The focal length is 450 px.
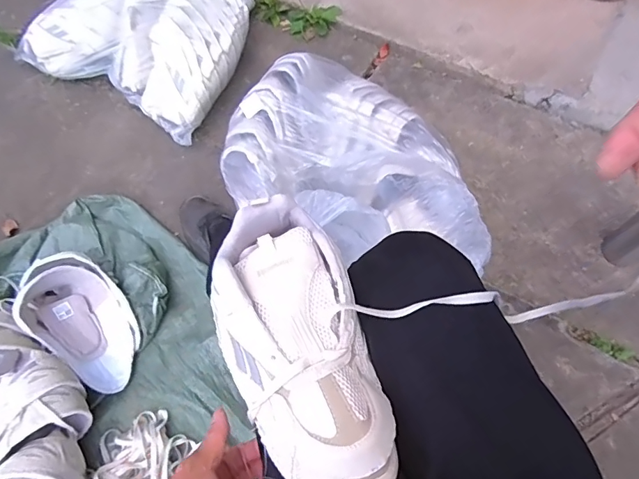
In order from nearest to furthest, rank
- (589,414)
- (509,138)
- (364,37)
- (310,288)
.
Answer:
1. (310,288)
2. (589,414)
3. (509,138)
4. (364,37)

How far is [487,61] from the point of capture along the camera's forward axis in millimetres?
1074

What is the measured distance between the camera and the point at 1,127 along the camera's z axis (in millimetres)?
1082

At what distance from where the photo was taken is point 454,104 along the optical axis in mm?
1067

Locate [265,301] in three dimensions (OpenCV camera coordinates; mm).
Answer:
(-41, 48, 349)

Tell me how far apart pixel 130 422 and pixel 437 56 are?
1015 millimetres

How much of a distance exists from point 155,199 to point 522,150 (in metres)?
0.816

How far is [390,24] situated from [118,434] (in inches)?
42.51

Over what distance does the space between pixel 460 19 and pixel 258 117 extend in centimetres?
62.8

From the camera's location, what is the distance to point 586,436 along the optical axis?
71.2cm

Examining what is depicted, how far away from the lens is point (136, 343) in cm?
80.0

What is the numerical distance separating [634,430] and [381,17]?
1039 mm

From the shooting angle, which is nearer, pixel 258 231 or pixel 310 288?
pixel 310 288

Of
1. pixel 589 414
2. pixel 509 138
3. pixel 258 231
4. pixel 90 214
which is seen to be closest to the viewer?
pixel 258 231

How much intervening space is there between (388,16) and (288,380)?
1.081 meters

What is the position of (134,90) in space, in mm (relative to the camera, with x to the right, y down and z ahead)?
(-417, -336, 1023)

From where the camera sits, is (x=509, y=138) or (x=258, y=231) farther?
(x=509, y=138)

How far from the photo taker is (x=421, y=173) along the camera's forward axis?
29.13 inches

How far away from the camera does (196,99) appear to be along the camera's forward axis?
973 mm

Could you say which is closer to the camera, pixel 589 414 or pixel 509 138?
pixel 589 414

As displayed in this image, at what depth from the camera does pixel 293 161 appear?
2.837 ft

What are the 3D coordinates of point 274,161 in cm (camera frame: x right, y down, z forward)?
(-8.5, -14.6, 84.9)

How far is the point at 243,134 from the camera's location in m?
0.844
